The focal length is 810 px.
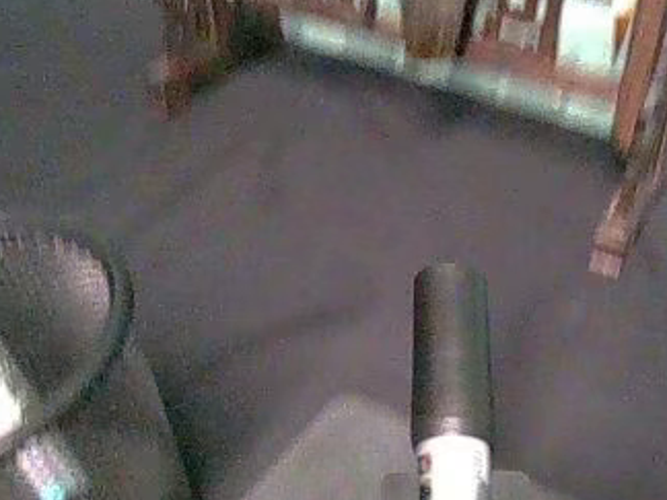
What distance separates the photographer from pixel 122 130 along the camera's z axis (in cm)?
44.0

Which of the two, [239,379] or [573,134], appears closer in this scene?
[239,379]

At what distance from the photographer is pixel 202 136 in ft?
1.41

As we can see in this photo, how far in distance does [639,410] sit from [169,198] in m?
0.23

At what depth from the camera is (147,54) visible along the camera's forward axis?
50.1cm

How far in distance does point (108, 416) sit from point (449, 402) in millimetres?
85

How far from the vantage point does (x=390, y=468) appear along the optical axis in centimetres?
26.9

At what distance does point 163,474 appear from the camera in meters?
0.23

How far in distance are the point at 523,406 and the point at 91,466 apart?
0.15 metres

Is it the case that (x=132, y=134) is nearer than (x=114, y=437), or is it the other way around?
(x=114, y=437)

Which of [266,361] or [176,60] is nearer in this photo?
[266,361]

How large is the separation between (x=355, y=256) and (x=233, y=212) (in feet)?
0.21

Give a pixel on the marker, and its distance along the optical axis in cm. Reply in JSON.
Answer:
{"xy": [449, 363], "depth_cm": 16.2}

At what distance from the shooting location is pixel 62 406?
6.83 inches

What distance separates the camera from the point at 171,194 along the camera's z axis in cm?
39.4

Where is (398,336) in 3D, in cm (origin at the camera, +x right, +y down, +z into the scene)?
(2.6, 3.3, 31.4)

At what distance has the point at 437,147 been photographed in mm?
408

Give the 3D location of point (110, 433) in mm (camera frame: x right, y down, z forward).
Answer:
(-52, 43, 197)
